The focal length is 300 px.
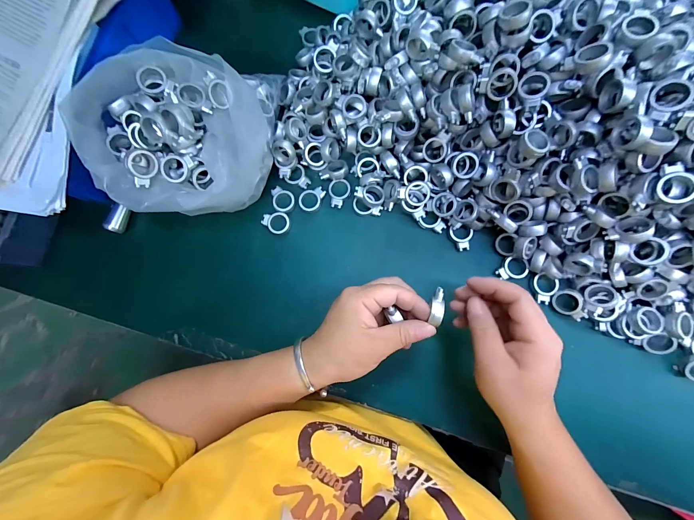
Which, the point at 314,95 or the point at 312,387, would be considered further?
the point at 314,95

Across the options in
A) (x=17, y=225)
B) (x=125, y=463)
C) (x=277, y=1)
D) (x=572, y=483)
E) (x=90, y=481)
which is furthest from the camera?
(x=277, y=1)

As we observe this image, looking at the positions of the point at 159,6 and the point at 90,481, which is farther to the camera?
the point at 159,6

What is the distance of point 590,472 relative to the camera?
23.4 cm

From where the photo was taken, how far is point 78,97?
26.9 centimetres

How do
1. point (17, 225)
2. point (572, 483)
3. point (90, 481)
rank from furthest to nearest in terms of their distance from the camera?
1. point (17, 225)
2. point (572, 483)
3. point (90, 481)

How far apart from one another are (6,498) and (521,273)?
409 mm

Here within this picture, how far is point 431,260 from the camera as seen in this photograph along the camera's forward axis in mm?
342

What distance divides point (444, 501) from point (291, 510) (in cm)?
10.8

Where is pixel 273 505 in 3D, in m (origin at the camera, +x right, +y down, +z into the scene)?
(-0.041, 0.136, 0.165)

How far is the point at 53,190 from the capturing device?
0.273m

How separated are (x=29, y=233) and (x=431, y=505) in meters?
0.481

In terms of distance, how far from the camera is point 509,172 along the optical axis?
288mm

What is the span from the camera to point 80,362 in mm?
1147

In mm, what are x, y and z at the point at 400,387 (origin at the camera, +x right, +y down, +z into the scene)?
(58, 137, 321)

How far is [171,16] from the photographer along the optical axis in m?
0.375

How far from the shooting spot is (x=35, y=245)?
35.0 cm

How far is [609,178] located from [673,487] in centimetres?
30.9

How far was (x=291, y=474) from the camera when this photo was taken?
18.7cm

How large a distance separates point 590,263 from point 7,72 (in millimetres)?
575

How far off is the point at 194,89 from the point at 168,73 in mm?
24

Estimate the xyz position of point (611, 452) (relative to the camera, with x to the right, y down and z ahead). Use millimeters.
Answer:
(270, 196, 304)

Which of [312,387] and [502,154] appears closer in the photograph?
[312,387]
